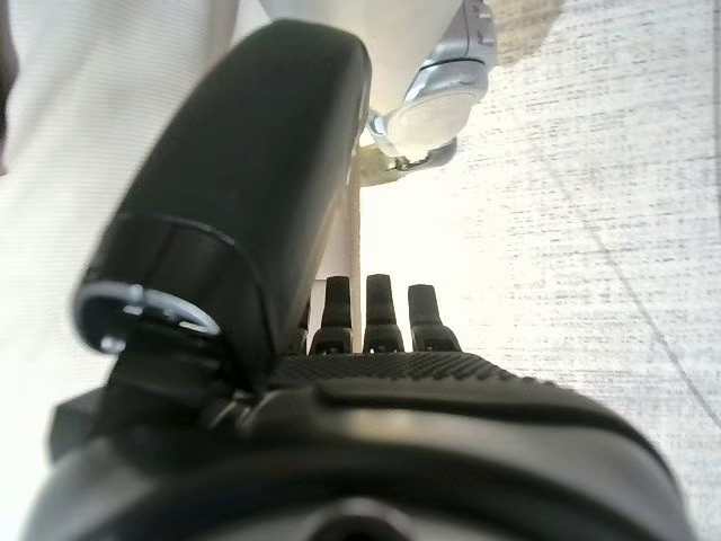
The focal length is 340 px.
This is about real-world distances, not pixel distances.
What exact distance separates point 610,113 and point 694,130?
0.11 meters

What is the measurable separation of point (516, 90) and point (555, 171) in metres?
0.14

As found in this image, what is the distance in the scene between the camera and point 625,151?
1.672 ft

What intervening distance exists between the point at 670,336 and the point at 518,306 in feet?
0.73

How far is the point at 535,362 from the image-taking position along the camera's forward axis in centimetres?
60.3

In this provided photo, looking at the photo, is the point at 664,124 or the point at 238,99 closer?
the point at 238,99

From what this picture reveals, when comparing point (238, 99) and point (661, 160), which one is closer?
point (238, 99)

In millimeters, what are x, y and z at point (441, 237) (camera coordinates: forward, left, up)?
(614, -196, 55)

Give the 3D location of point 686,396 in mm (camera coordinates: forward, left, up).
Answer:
(539, -570, -207)

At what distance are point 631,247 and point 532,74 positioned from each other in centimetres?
30.8

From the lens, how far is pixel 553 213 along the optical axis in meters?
0.55

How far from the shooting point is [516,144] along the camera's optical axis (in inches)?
21.72

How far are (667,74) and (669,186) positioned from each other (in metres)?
0.16

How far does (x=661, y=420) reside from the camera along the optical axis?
0.56 meters

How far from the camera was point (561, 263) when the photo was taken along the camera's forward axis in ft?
1.85

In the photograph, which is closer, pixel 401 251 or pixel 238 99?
pixel 238 99

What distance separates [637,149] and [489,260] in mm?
259

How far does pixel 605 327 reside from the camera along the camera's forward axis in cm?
55.9

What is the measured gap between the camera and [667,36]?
1.539 ft

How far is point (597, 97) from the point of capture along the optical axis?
0.51 m

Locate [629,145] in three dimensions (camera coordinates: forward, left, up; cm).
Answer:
(50.7, -44.3, 18.2)
